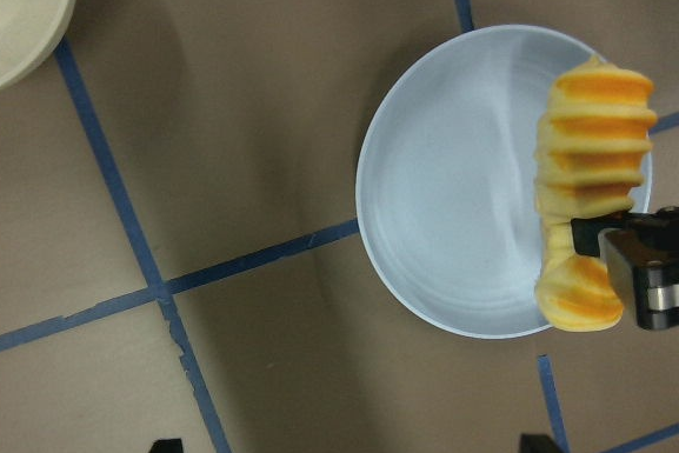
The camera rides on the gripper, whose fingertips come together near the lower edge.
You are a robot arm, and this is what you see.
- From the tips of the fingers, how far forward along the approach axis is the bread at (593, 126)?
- 5.2 in
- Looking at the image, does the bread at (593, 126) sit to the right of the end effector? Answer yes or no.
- Yes
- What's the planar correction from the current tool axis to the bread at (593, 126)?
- 5.2 in right; 4.2 in up
